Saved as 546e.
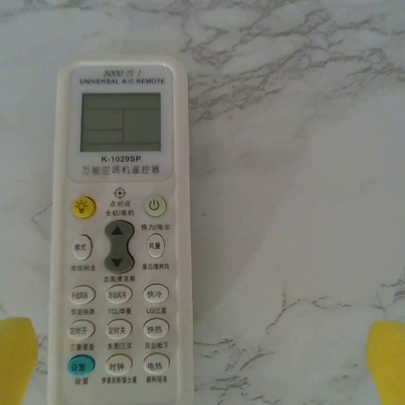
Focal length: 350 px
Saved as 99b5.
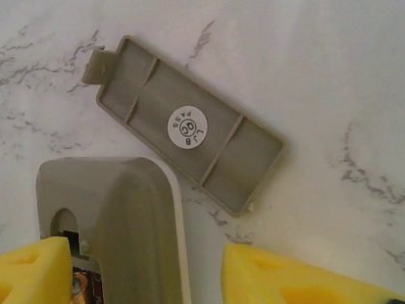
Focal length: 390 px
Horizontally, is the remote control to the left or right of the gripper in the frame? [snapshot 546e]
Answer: left
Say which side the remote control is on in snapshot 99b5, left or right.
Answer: left
